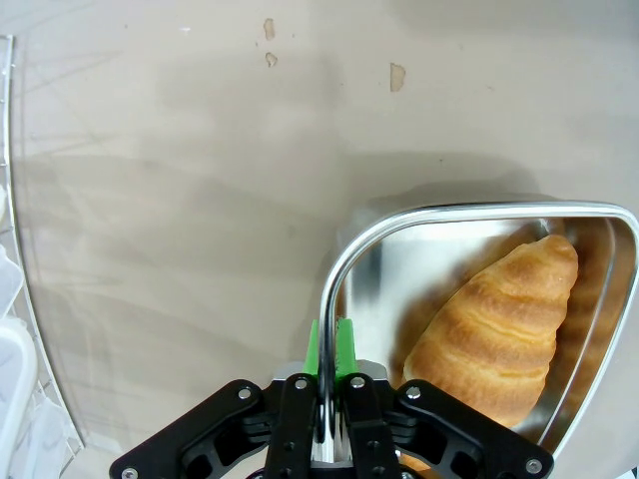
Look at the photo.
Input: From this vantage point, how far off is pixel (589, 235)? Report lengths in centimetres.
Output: The camera's distance to pixel (589, 235) comes out to 14.5 centimetres.
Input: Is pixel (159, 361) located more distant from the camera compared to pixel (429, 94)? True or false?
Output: true
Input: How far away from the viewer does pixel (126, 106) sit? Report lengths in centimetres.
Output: In camera coordinates, pixel (126, 106) has a depth of 14.4 centimetres.
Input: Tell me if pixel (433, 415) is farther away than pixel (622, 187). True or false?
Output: false
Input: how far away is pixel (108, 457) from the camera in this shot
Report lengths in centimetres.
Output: The range from the camera to pixel (108, 457) is 21.8 centimetres.
